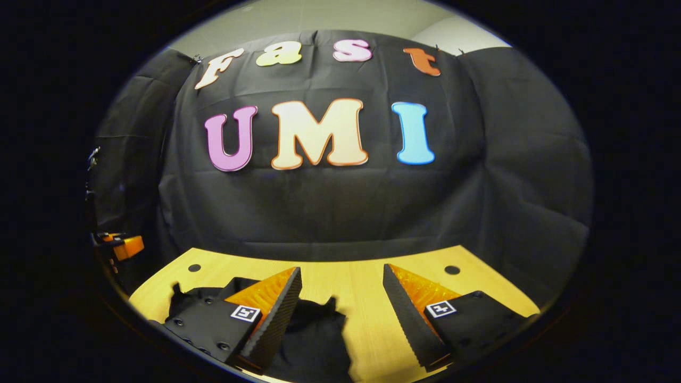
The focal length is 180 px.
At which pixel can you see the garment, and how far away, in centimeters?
(314, 335), 23.0 centimeters

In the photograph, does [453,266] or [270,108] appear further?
[270,108]

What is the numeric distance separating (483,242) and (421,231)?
0.442 metres

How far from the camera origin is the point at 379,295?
34.9 centimetres

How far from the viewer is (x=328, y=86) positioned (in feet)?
1.808

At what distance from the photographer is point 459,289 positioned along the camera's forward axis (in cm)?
30.9

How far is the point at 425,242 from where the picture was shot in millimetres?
736

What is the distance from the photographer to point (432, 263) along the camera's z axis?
0.456m

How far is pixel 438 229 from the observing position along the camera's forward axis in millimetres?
720

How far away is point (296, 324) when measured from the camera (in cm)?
25.9

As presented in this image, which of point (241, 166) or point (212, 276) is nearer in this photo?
point (212, 276)

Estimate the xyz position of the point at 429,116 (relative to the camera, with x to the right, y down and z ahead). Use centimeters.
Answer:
(39.4, -44.3, 57.8)

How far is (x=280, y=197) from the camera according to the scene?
0.654 metres

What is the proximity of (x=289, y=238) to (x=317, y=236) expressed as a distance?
0.382ft

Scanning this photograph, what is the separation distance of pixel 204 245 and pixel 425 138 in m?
1.189

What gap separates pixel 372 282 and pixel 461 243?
659mm

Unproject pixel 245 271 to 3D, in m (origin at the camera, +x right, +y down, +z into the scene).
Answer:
(-0.274, 0.212, 0.441)

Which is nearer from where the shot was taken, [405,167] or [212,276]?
[212,276]
